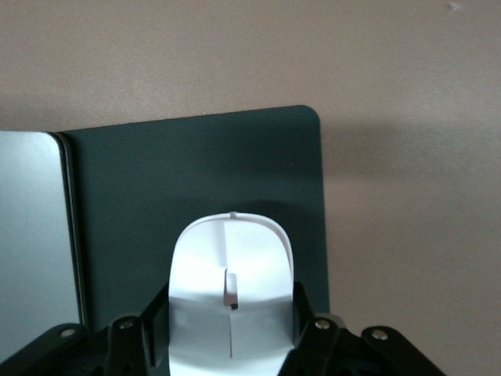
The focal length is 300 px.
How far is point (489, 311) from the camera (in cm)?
19.2
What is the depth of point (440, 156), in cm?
17.4
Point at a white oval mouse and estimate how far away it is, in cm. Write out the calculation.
Pixel: (232, 278)
Opposite edges: (169, 294), (292, 294)
Apparent span = 292 - 169 = 123 px
Real span ≈ 5.4 cm
Depth = focal length * real span / apparent span = 300 * 5.4 / 123 = 13.2 cm
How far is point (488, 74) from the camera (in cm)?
16.5
